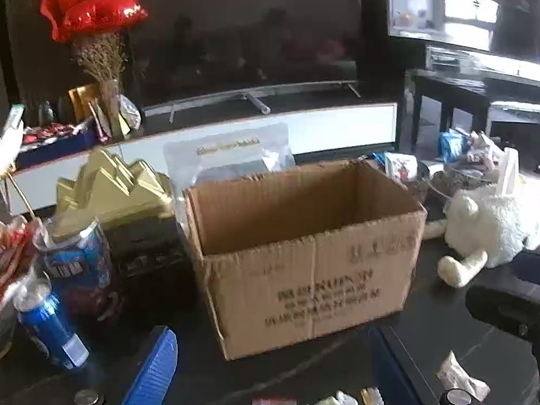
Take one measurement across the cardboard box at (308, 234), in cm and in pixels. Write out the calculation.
Actual span: about 20.5 cm
Edges: (293, 169), (332, 332)
Span in pixels = sqrt((332 - 293)^2 + (332 - 169)^2) = 168 px
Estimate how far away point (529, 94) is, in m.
1.471
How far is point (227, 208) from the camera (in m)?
0.415
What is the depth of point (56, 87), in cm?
129.9
